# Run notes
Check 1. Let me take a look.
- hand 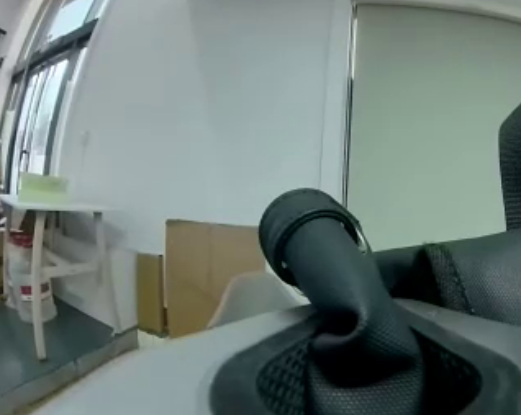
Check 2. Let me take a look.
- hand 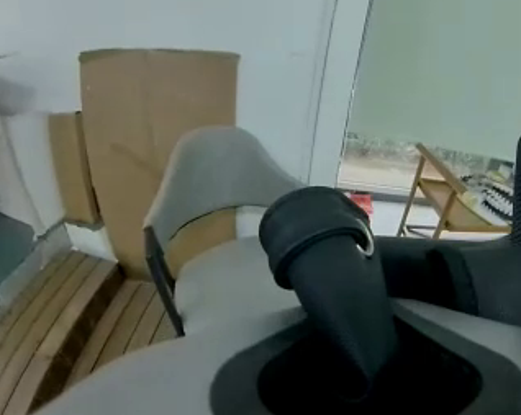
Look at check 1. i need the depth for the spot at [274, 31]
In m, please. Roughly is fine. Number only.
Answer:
1.7
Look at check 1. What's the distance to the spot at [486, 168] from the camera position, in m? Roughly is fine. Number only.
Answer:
1.3
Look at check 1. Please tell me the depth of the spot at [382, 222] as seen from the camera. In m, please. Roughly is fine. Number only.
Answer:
1.6
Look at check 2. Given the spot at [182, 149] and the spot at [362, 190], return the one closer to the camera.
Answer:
spot at [182, 149]
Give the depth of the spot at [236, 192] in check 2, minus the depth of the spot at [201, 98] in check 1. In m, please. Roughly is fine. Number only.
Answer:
-1.0
